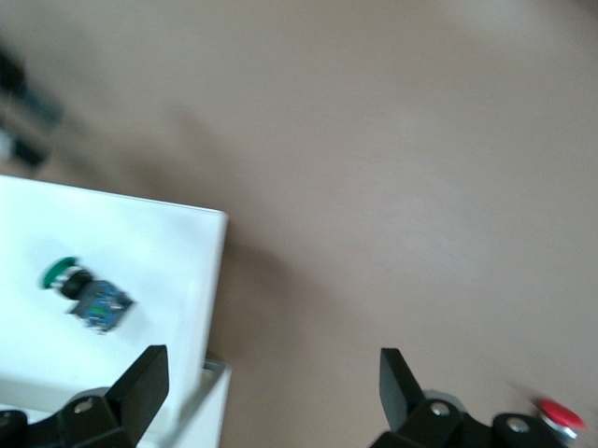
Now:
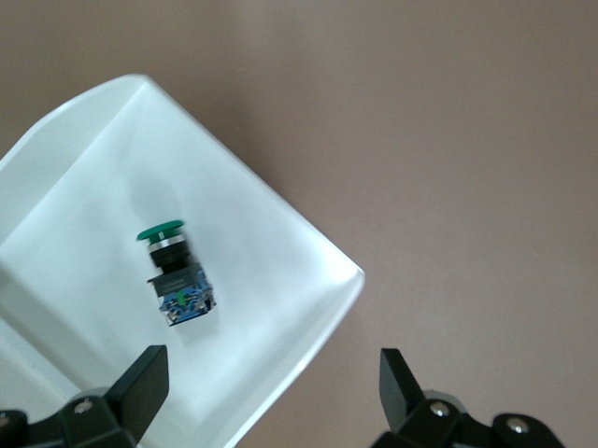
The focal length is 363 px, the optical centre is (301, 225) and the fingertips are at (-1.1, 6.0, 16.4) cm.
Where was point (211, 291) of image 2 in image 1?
[124, 294]
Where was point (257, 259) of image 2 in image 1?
[150, 254]
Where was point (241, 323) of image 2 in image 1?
[164, 303]
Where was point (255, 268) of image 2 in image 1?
[148, 258]
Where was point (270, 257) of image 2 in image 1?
[160, 245]
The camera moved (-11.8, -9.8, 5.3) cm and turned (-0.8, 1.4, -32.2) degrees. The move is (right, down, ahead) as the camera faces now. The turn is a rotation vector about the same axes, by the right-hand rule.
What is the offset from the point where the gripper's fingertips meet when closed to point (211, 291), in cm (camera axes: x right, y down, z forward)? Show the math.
Match in image 1: (124, 294)
Lens distortion: small
Without the rotation = (124, 294) rotated by (0.8, -1.4, 32.2) degrees = (105, 181)
Parallax in y = 181 - 291 = -110 px
Pixels from centre = 181 - 225 = -44 px
Depth = (focal length * move down - pixels from centre * move ahead) / parallax = (363 * (-9.8) - (-44) * 5.3) / (-110) = (-3557.4 - (-233.2)) / (-110) = -3324.2 / (-110) = 30.2 cm
Right of the camera = (x - centre x) * depth / focal length = (211 - 301) * 30.2 / 363 = -7.5 cm
Down from the camera = (y - centre y) * depth / focal length = (291 - 225) * 30.2 / 363 = 5.5 cm
Offset = (right, down, depth) - fingertips = (-7.5, 5.5, 30.2) - (-1.1, 6.0, 16.4) = (-6.4, -0.5, 13.8) cm
Is that point where the fingertips would close? no
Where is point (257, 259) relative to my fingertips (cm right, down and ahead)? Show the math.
Match in image 1: (150, 254)
Lens distortion: small
Without the rotation = (150, 254) rotated by (0.8, -1.4, 32.2) degrees = (149, 161)
Parallax in x = 149 - 257 = -108 px
Pixels from centre = 149 - 301 = -152 px
Depth = (focal length * move right - pixels from centre * move ahead) / parallax = (363 * (-11.8) - (-152) * 5.3) / (-108) = (-4283.4 - (-805.6)) / (-108) = -3477.8 / (-108) = 32.2 cm
Right of the camera = (x - centre x) * depth / focal length = (257 - 301) * 32.2 / 363 = -3.9 cm
Down from the camera = (y - centre y) * depth / focal length = (259 - 225) * 32.2 / 363 = 3.0 cm
Offset = (right, down, depth) - fingertips = (-3.9, 3.0, 32.2) - (-1.1, 6.0, 16.4) = (-2.8, -3.0, 15.8) cm
Is that point where the fingertips would close? no
